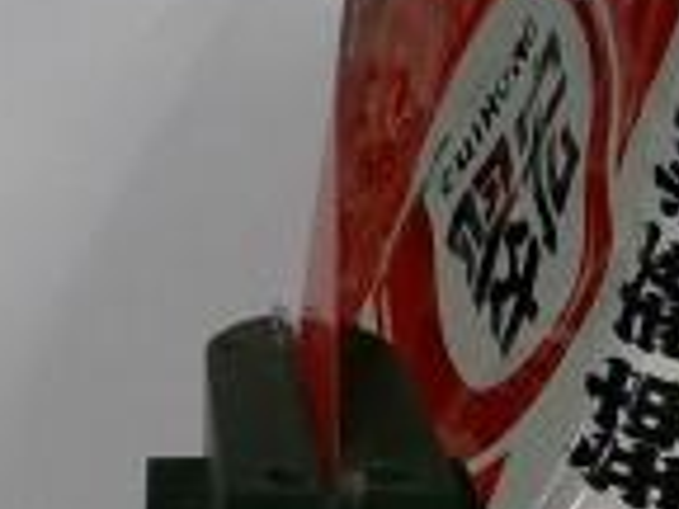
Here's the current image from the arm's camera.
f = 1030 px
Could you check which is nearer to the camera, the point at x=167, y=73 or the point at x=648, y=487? Going with the point at x=648, y=487.
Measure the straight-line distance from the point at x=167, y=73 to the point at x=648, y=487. Looks like 19.2 cm.
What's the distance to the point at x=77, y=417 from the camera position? That's 24.2 cm.
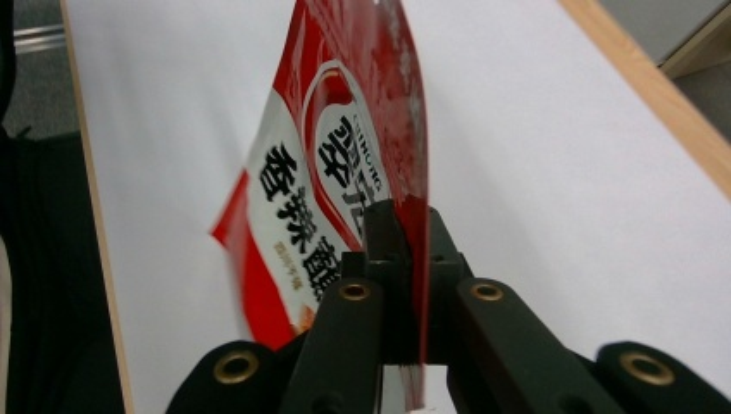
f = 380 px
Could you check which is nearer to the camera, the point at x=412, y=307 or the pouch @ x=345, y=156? Going with the point at x=412, y=307.
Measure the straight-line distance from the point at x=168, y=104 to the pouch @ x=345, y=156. Looks like 23.5 cm.
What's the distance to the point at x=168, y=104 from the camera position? That's 30.5 cm.
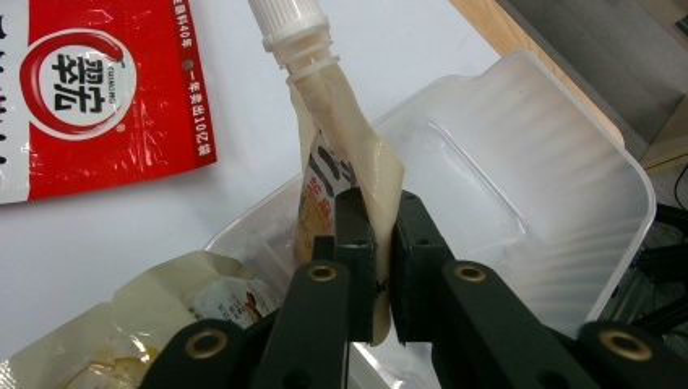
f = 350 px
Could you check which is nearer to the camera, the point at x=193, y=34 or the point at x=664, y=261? Going with the point at x=193, y=34.
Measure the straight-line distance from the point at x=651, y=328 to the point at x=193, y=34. Looks like 124.1 cm.
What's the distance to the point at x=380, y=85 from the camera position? That's 28.9 cm.
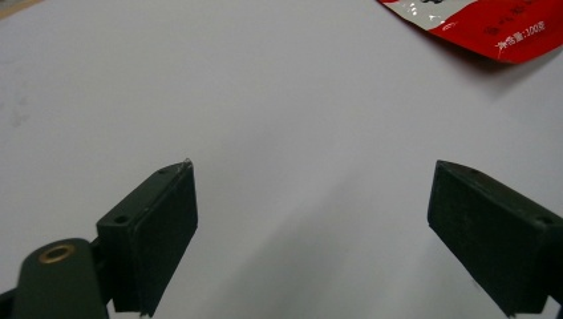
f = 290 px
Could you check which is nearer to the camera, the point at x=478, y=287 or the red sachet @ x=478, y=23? Going with the point at x=478, y=287.
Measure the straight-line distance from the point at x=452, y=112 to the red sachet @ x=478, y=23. Looks like 7.7 cm.
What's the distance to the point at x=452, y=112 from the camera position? That's 18.2 cm.
